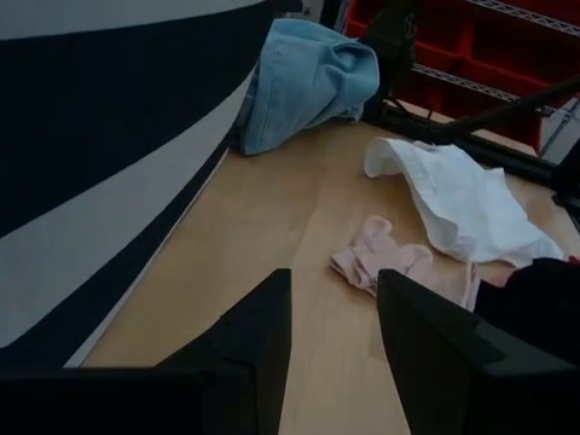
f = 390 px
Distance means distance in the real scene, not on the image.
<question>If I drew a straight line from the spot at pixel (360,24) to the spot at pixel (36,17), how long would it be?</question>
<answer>around 194.0 centimetres</answer>
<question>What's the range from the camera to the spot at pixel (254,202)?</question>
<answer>around 44.8 centimetres</answer>
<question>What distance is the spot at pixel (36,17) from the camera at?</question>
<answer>around 10.8 centimetres</answer>
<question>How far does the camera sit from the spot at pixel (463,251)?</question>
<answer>around 44.9 centimetres</answer>
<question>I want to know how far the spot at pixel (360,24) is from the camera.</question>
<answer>around 181.0 centimetres</answer>
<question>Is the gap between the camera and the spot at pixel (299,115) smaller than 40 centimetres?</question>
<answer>no</answer>
